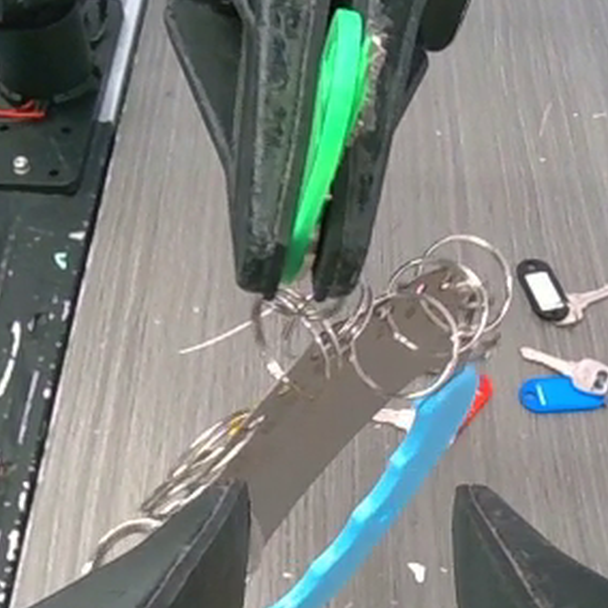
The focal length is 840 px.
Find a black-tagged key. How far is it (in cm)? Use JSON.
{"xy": [544, 285], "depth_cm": 50.4}
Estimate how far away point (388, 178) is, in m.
0.55
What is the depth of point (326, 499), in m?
0.42
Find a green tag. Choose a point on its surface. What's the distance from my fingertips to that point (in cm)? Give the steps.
Where the fingertips would meet: pixel (348, 502), depth ~ 14.9 cm
Green tag: pixel (324, 114), depth ~ 11.2 cm
Forward = object depth - fingertip depth = 11.2 - 14.9 = -3.7 cm
Right of the fingertips ~ -0.3 cm
Down from the fingertips ~ -5.6 cm
Distance = sqrt(forward**2 + right**2 + down**2) = sqrt((-3.7)**2 + (-0.3)**2 + (-5.6)**2) = 6.7 cm
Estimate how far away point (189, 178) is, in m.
0.54
